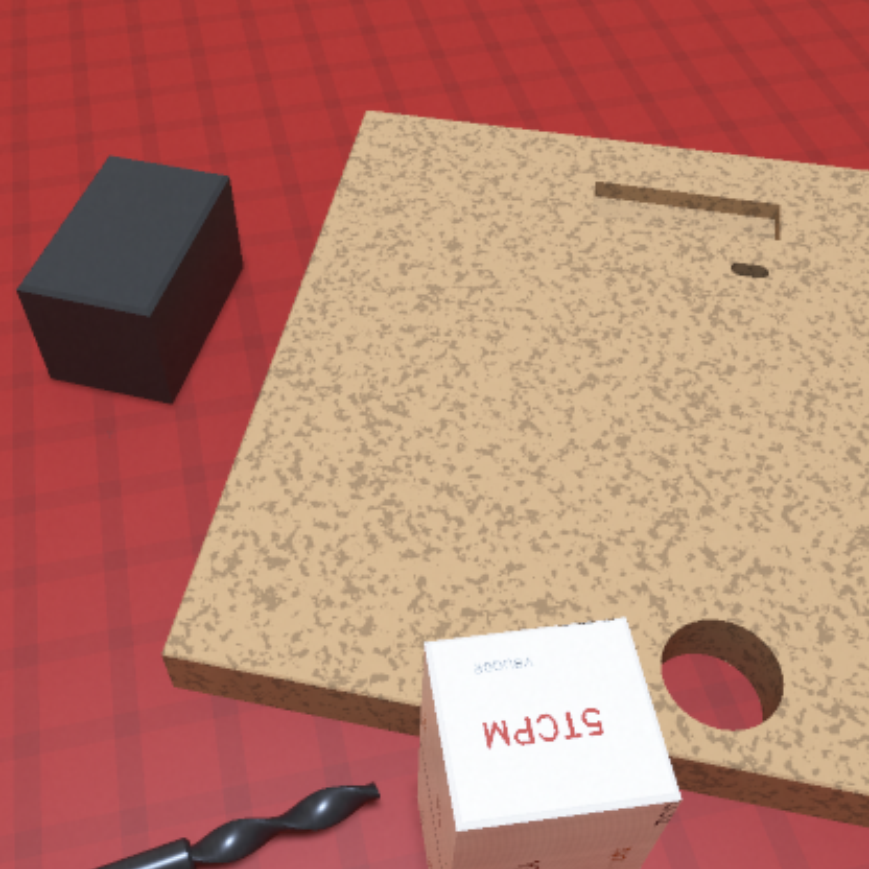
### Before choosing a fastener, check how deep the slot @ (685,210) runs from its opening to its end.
0.005 m

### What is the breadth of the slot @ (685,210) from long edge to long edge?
0.014 m

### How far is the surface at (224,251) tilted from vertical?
0°

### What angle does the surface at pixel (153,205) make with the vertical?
90°

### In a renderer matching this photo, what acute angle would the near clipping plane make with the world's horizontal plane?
38°

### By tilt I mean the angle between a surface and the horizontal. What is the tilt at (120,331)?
90°

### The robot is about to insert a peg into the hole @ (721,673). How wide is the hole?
0.022 m

